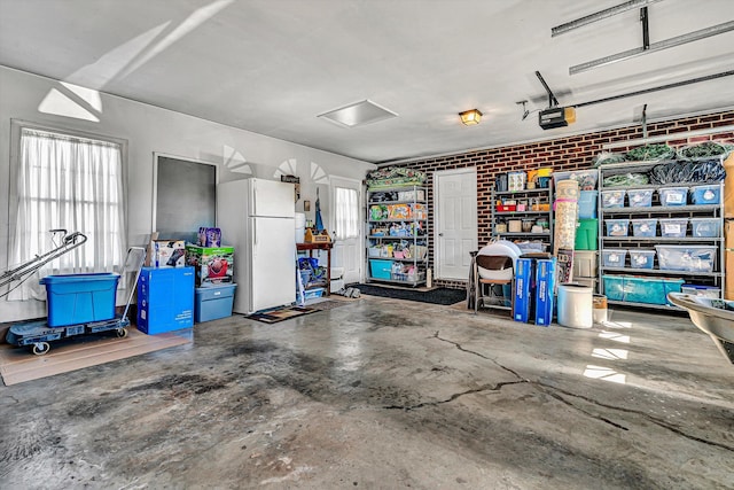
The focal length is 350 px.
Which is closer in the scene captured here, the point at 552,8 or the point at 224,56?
the point at 552,8

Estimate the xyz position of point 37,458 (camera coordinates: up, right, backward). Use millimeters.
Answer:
(-1067, -1650, -1729)

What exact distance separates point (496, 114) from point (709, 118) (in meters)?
2.92

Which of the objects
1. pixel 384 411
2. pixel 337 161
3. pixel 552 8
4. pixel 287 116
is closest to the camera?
pixel 384 411

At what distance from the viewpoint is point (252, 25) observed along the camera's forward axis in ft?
9.22

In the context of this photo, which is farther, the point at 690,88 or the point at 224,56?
the point at 690,88

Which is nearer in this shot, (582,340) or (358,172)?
(582,340)

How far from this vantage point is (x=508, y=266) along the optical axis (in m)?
4.68

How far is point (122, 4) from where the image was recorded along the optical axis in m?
2.53

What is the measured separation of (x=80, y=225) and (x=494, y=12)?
4.71 m

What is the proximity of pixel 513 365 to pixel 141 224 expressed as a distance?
181 inches

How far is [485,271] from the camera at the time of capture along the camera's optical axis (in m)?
4.85

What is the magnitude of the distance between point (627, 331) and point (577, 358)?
140cm

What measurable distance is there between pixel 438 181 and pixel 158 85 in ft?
17.2

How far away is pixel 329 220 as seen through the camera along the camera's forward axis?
23.2ft

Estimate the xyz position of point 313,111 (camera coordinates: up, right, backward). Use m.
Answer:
(1.84, -0.74, -4.78)

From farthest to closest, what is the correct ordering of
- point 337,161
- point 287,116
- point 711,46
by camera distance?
point 337,161 > point 287,116 > point 711,46

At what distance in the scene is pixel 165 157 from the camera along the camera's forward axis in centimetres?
464

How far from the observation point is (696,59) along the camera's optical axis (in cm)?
339

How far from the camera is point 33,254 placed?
3635 mm

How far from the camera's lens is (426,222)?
7504 mm

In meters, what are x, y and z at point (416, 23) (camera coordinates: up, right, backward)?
(1.78, 0.40, -2.78)

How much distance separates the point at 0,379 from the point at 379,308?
4011 millimetres
